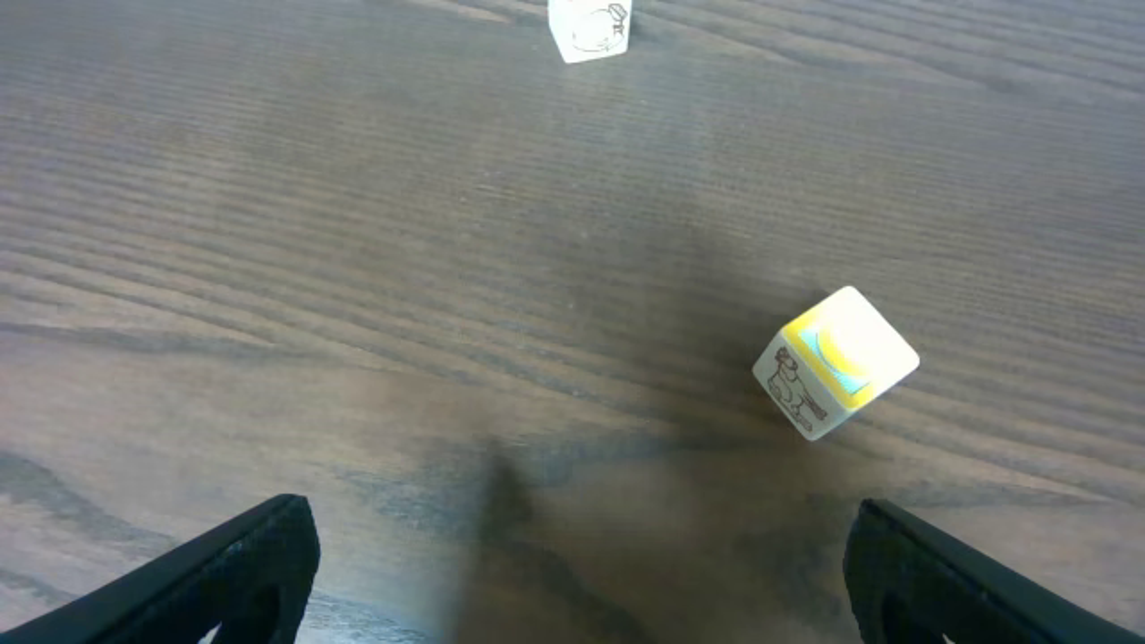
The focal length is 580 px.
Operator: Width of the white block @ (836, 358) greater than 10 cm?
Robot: No.
